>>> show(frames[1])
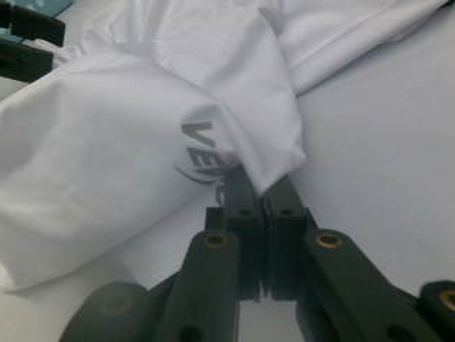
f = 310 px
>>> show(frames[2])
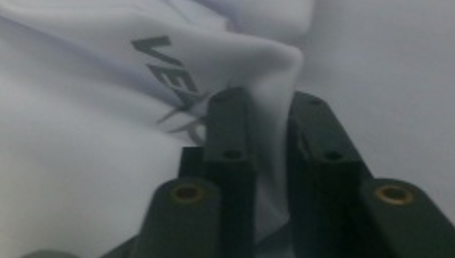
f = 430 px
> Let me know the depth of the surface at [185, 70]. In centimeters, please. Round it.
Somewhere near 11 centimeters.
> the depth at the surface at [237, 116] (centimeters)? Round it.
9 centimeters from the camera.
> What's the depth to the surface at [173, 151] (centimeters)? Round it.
Its depth is about 10 centimeters.
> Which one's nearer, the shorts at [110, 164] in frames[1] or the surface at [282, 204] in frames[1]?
I'd say the surface at [282, 204] in frames[1].
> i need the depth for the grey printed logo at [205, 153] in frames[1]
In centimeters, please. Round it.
Roughly 12 centimeters from the viewpoint.
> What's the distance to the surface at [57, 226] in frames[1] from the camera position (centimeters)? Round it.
That's 13 centimeters.
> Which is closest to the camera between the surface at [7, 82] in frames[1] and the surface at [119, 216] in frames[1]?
The surface at [119, 216] in frames[1] is closest.
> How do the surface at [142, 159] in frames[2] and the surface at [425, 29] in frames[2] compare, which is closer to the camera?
I'd say the surface at [142, 159] in frames[2].
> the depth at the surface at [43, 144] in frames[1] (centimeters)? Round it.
13 centimeters, roughly.
